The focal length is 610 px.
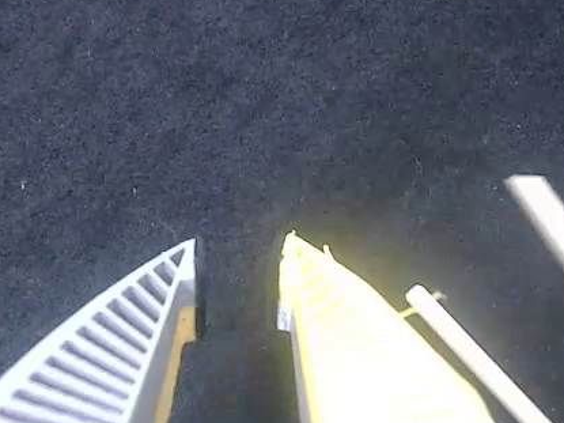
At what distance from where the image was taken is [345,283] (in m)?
0.12

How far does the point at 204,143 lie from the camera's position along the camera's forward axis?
0.18 metres

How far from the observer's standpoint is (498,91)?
194mm

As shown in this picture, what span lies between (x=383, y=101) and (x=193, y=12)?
0.07 metres

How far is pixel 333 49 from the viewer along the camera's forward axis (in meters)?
0.19

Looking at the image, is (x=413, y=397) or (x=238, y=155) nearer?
(x=413, y=397)

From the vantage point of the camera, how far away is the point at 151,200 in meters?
0.17

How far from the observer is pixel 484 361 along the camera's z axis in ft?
0.57

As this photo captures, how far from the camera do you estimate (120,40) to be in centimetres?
18.2

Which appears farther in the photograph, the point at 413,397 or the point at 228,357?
the point at 228,357

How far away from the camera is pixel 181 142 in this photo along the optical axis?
0.586ft

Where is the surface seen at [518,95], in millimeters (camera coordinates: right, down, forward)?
(75, -37, 195)

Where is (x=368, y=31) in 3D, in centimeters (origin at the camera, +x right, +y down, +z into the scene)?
(2.8, -5.7, 19.3)

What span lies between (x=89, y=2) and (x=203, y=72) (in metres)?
0.04

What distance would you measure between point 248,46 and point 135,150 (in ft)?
0.15

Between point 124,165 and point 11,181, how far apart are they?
3.1 cm

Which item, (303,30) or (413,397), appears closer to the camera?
(413,397)

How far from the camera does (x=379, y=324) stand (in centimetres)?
11.0

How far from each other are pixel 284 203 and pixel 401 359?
8.4 centimetres

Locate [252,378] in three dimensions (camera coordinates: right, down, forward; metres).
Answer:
(-0.008, 0.045, 0.168)

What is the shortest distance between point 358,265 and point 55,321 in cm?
8.4
